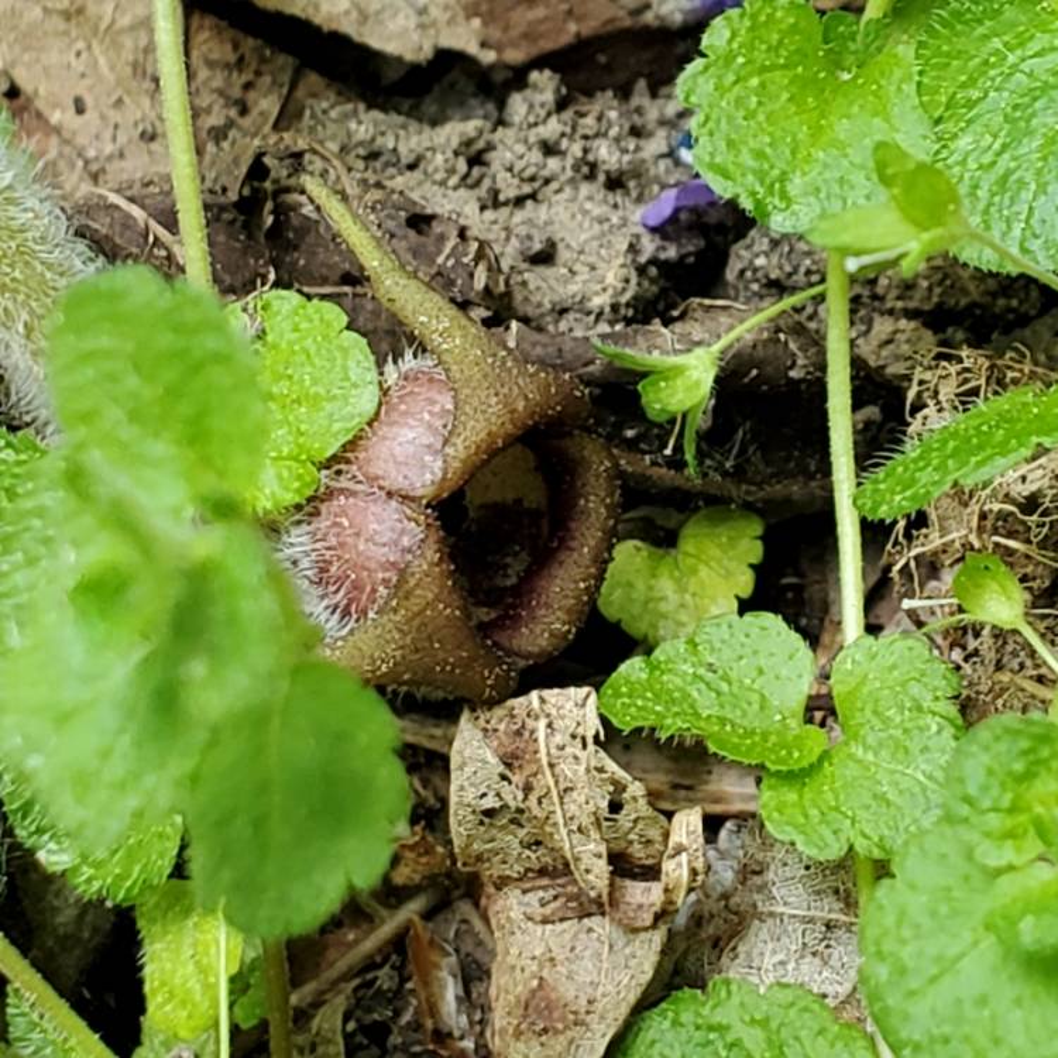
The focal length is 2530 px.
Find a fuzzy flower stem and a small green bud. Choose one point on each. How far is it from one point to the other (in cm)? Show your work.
Fuzzy flower stem: at (844, 484), depth ~ 17.3 cm
Small green bud: at (679, 385), depth ~ 17.3 cm
Difference in the image plane ~ 1.3 cm
Depth difference = 17.3 - 17.3 = 0.0 cm
Distance = sqrt(difference in the image plane**2 + depth difference**2) = sqrt(1.3**2 + 0.0**2) = 1.3 cm
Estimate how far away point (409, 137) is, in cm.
19.6
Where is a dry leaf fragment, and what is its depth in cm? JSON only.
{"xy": [545, 796], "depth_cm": 17.2}
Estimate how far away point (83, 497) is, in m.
0.139
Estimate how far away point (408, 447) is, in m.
0.173
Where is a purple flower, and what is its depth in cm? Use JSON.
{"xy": [677, 203], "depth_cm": 19.0}
